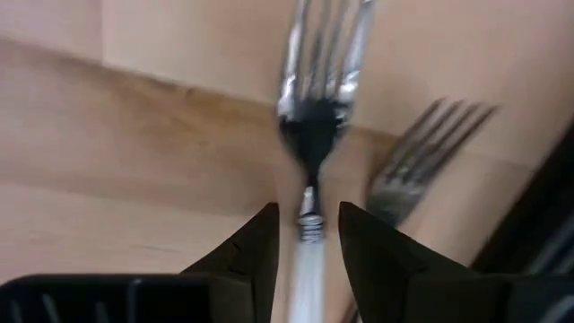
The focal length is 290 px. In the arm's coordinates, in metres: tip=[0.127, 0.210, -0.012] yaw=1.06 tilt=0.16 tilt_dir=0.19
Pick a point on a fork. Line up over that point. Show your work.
Fork: at (431, 143)
Where the gripper would land: (312, 212)
Gap right in the picture ≈ 0.042 m
Gap up in the picture ≈ 0.026 m
Picture right, in the arm's axes = (cos(yaw), sin(yaw)) = (cos(1.06), sin(1.06)) = (0.489, 0.872)
Picture up, in the arm's axes = (-sin(yaw), cos(yaw)) = (-0.872, 0.489)
Move = gap right × picture right + gap up × picture up = 0.042 × (0.489, 0.872) + 0.026 × (-0.872, 0.489) = (-0.002, 0.049) m
Target = tip + move = (0.127, 0.210) + (-0.002, 0.049) = (0.125, 0.259) m
Length of the move = √((-0.002)² + 0.049²) = 0.049 m
Lined up to begin with (within 0.02 m)? 0.049 ≥ 0.02, so no
